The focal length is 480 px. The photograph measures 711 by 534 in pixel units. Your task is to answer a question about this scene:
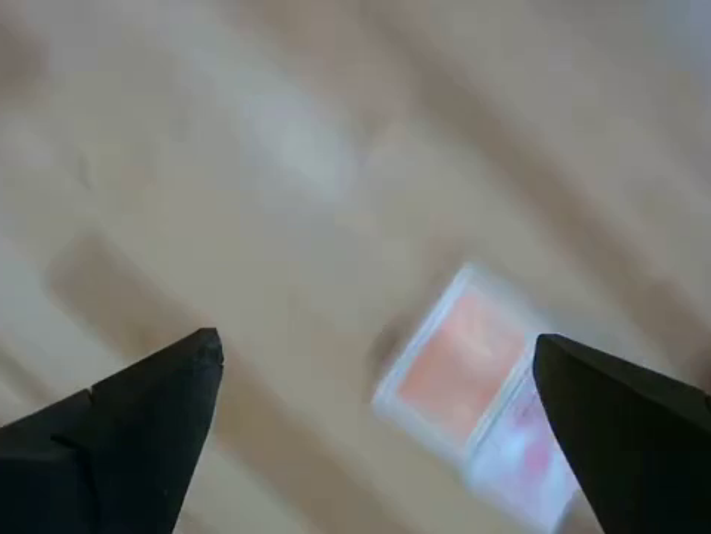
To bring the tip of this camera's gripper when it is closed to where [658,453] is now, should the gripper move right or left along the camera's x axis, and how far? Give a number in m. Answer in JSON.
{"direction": "right", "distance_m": 0.039}

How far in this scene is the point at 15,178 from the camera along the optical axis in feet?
0.772

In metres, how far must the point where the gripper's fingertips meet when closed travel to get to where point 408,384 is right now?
0.178

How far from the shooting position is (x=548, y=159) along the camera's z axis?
30.5cm

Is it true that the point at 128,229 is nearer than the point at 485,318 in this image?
Yes

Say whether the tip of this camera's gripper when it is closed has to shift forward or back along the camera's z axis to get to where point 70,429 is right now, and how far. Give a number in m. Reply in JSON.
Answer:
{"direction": "back", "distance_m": 0.048}

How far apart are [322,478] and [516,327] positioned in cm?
14.4

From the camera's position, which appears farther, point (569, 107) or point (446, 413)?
point (569, 107)

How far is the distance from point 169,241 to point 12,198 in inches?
3.11

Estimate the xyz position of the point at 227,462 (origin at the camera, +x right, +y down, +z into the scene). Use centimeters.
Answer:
(-6.9, 10.4, 25.5)

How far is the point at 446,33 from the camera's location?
0.959 ft

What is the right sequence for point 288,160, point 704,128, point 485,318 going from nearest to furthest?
1. point 288,160
2. point 485,318
3. point 704,128

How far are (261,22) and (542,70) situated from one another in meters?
0.175

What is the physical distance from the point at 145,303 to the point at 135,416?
195 millimetres

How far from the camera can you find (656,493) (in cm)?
7.4

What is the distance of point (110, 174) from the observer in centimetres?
24.6

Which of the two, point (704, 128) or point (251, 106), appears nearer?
point (251, 106)

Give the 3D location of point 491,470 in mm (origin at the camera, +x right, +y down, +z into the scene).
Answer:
(80, 120, 287)

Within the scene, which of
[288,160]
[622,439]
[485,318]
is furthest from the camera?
[485,318]

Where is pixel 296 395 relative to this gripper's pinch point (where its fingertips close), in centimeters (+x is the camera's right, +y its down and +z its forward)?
(-3.8, 5.1, 15.5)

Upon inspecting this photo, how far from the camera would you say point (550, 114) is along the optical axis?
30.7 cm

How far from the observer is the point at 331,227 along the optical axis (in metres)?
0.272

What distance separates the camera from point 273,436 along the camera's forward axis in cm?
26.1

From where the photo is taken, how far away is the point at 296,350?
0.870 ft

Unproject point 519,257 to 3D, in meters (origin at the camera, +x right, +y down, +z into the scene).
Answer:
(0.099, -0.006, 0.298)

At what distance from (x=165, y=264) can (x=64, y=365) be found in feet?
0.232

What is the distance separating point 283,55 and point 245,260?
0.382ft
